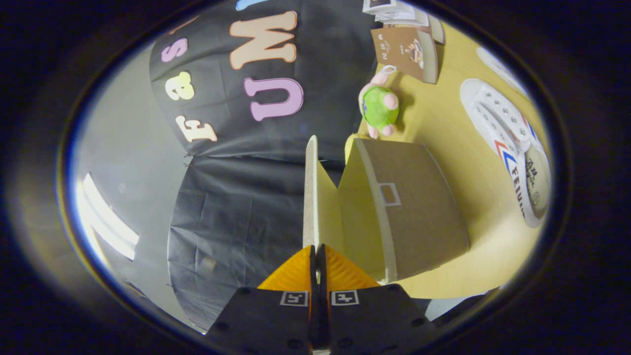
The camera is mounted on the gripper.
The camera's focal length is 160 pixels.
[request] What's the distance from my viewpoint to pixel [427, 147] (inches)?
[reply] 11.4 in.
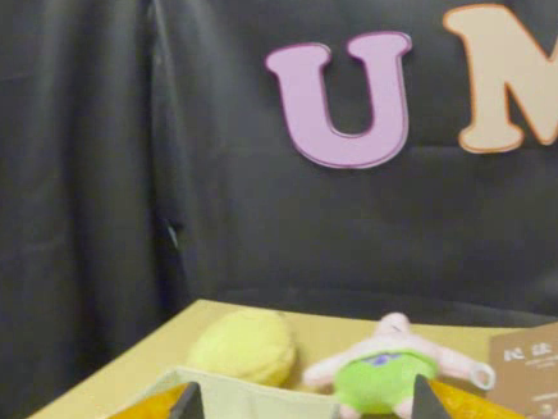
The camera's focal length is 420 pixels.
[request] What's the distance from my viewpoint to the yellow plush at [245, 346] (inches)?
[reply] 22.7 in.
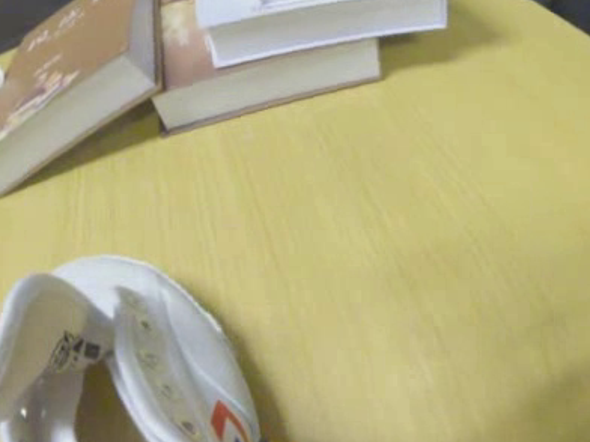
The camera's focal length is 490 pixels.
[request] What's the distance from my viewpoint to the yellow wooden table at [512, 301] (inches)?
[reply] 8.3 in.
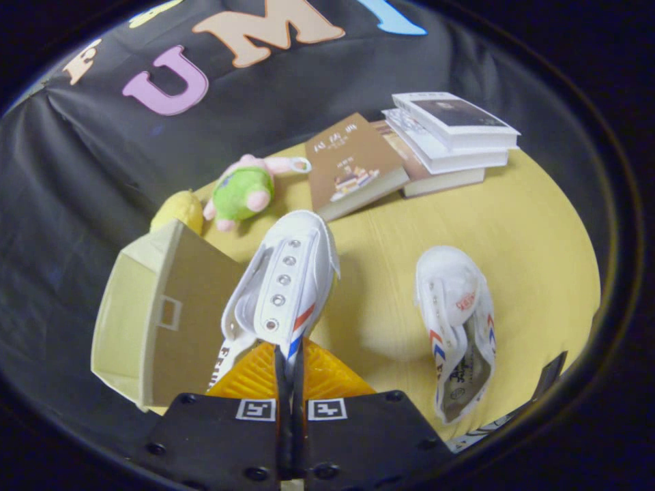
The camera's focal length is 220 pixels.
[request] What's the distance from my viewpoint to the plush toy at [243, 191] (inches)?
[reply] 14.8 in.
